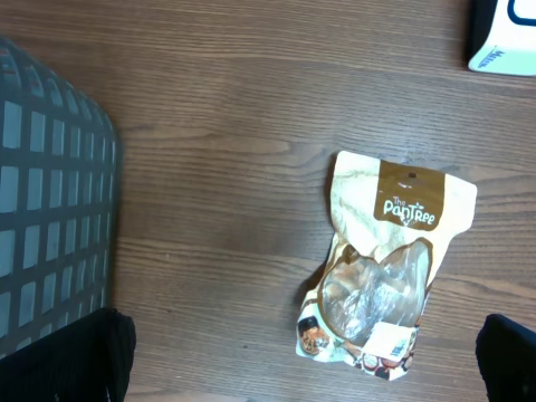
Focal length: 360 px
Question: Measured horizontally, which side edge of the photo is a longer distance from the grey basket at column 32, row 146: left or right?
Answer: Right

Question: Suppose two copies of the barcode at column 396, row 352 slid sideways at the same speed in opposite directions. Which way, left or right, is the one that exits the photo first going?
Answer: Right

